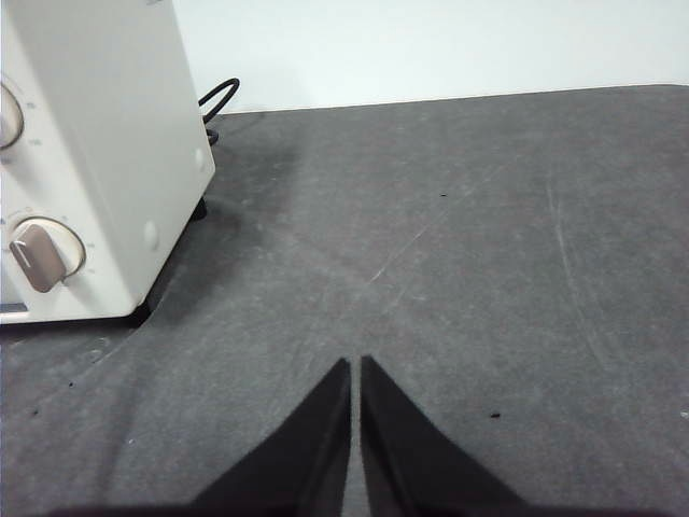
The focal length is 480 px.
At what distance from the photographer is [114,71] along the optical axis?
0.898 ft

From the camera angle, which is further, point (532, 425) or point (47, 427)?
point (47, 427)

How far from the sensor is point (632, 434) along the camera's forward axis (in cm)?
23.0

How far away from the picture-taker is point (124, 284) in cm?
27.6

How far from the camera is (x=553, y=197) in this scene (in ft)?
1.402

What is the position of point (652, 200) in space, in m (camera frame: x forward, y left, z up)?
(0.409, -0.251, 0.047)

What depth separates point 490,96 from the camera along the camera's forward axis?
2.227 feet

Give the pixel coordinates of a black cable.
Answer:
[223,101]

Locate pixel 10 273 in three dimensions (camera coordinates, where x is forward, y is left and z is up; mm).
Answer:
(270, 190, -9)

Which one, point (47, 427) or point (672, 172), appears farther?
point (672, 172)

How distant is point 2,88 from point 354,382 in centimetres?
21.8

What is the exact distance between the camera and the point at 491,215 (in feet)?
1.339

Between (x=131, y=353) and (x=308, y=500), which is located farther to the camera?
(x=131, y=353)

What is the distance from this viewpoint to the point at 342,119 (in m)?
0.643

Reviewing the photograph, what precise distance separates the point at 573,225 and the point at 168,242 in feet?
1.003

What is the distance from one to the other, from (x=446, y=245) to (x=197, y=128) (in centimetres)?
22.7

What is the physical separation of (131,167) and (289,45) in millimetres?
422

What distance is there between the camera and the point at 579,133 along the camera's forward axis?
54.5cm
